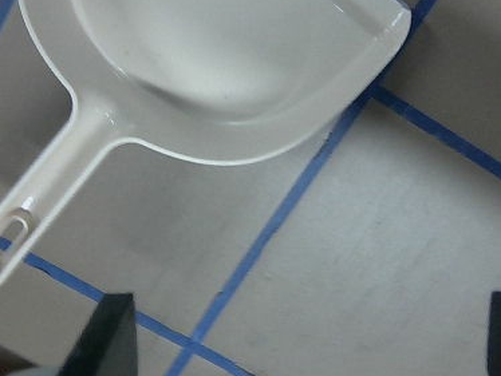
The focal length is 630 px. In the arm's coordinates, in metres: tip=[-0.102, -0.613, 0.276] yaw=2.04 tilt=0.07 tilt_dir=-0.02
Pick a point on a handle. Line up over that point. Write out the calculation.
Handle: at (91, 142)
Spot straight below the gripper: (305, 101)
Gap right in the picture ~ -0.132 m
Gap up in the picture ~ -0.014 m
Picture right, in the arm's axes = (cos(yaw), sin(yaw)) = (cos(2.04), sin(2.04)) = (-0.452, 0.892)
Picture up, in the arm's axes = (-sin(yaw), cos(yaw)) = (-0.892, -0.452)
Move = gap right * picture right + gap up * picture up = -0.132 * (-0.452, 0.892) + (-0.014) * (-0.892, -0.452) = (0.072, -0.111) m
Goal = tip + move = (-0.102, -0.613) + (0.072, -0.111) = (-0.030, -0.724) m
Distance to move = sqrt(0.072**2 + (-0.111)**2) = 0.132 m
Already lined up (within 0.02 m)? 0.132 >= 0.02, so no
